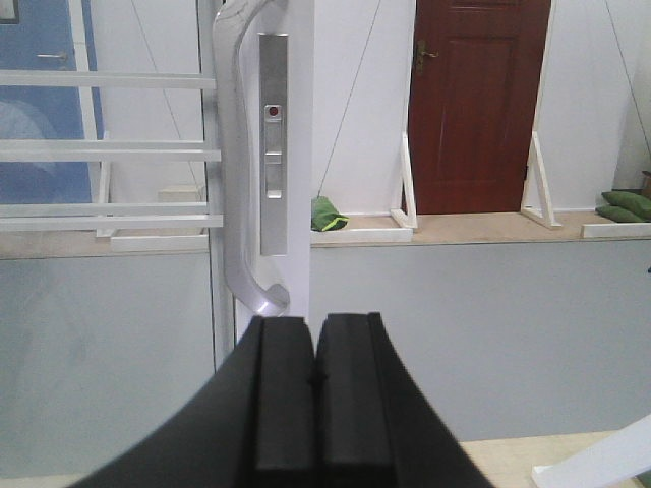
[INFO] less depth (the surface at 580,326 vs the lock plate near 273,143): the lock plate near 273,143
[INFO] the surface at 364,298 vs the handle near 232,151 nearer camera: the handle near 232,151
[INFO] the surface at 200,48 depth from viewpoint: 0.47 meters
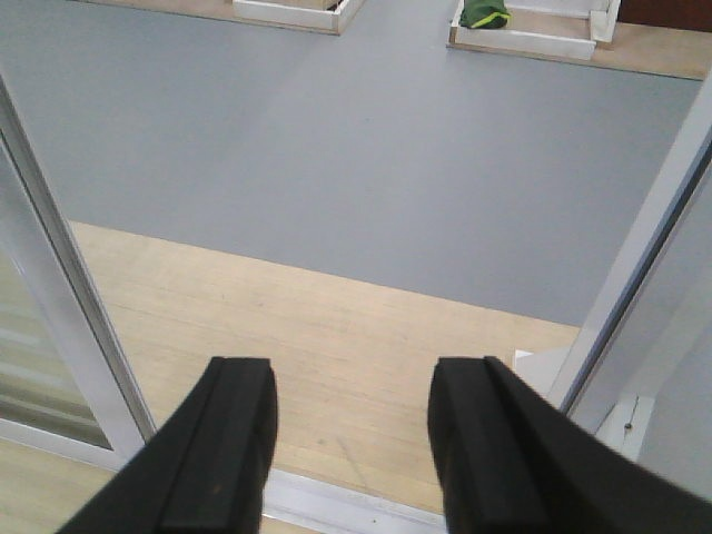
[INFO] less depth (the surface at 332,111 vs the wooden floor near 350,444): the wooden floor near 350,444
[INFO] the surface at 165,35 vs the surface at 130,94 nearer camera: the surface at 130,94
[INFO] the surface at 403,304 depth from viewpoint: 1.38 meters
